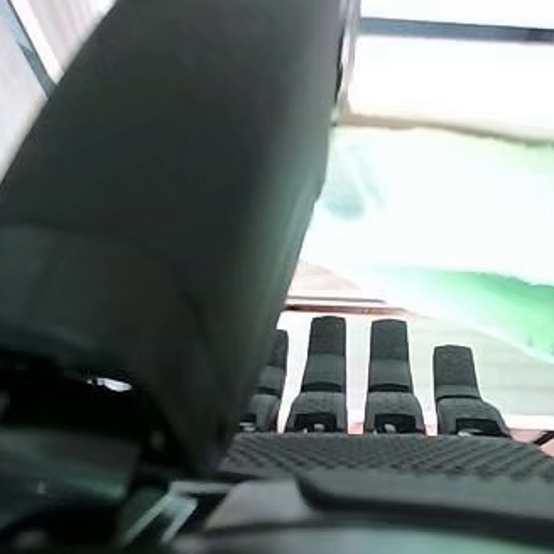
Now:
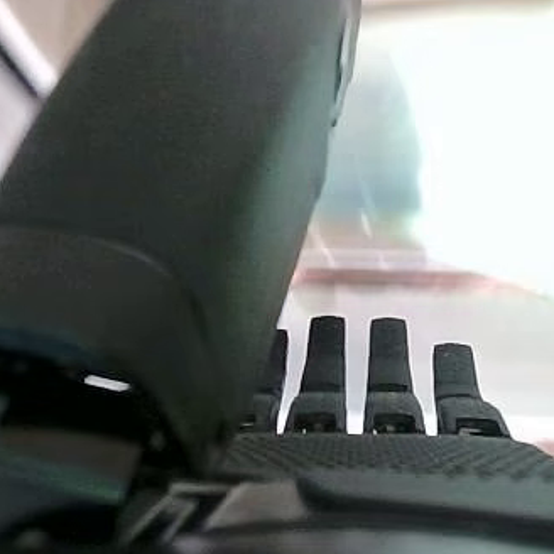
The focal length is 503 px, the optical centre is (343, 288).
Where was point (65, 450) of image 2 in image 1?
on the gripper
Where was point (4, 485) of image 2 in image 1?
on the gripper
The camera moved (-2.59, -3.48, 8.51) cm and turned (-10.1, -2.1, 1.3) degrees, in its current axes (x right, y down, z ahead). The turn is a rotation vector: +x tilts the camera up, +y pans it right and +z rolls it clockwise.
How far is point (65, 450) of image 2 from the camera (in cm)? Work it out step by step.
In image 1: it moves with the camera, so can't triangulate
Depth ~ 5.2 cm
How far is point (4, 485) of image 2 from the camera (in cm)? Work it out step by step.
In image 1: it moves with the camera, so can't triangulate
Depth ~ 5.0 cm
